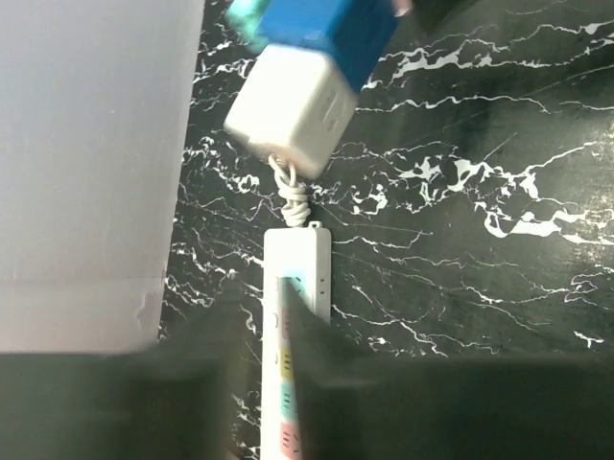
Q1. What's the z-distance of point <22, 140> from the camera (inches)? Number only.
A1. 19.9

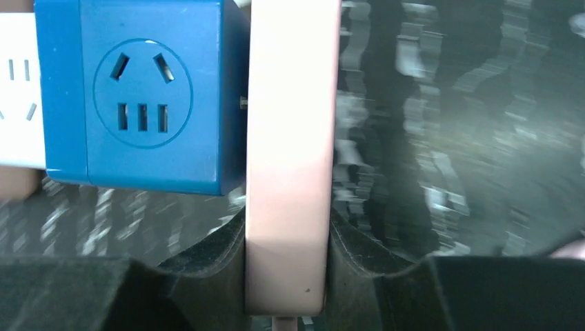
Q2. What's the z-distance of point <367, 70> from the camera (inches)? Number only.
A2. 9.2

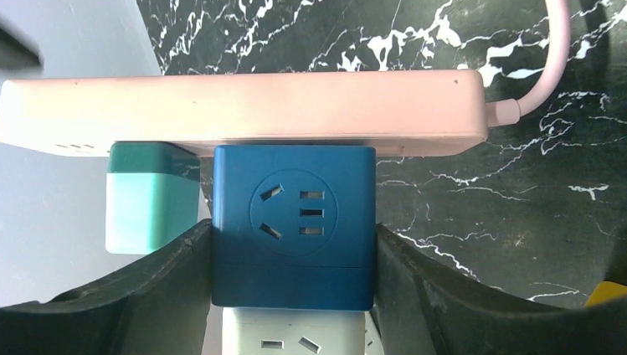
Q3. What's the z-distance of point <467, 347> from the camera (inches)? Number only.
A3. 2.4

